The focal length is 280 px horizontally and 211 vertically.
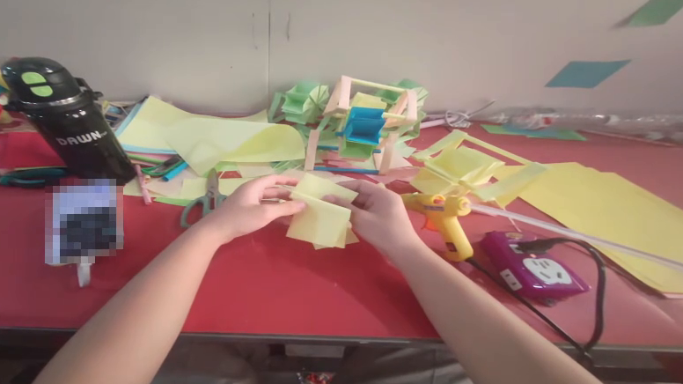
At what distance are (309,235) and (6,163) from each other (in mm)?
529

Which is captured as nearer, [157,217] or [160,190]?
[157,217]

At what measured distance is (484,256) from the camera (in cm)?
41.4

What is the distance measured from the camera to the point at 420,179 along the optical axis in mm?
454

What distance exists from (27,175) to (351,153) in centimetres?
56.0

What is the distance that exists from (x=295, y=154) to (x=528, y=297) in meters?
0.398

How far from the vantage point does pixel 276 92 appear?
62.8 cm

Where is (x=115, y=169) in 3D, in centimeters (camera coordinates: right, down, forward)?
(-35.7, -4.9, 36.7)

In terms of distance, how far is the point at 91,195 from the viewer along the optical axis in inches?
11.48

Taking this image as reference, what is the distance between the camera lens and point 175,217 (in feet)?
1.175

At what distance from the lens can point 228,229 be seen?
259 millimetres

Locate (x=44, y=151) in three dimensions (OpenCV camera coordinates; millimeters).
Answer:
(-493, -93, 358)

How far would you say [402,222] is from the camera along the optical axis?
322 millimetres

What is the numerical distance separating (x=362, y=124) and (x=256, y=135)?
0.591ft

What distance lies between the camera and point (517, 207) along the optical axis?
51.6cm

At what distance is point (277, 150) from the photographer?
1.615ft

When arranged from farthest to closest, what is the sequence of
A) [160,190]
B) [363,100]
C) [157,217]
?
1. [363,100]
2. [160,190]
3. [157,217]

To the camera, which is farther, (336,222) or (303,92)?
(303,92)

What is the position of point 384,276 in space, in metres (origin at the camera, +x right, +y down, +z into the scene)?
(0.045, 0.126, 0.333)

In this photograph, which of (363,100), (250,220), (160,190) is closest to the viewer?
(250,220)

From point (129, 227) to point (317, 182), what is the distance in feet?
0.902

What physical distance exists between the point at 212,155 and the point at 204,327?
0.350 meters

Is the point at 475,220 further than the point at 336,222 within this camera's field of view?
Yes
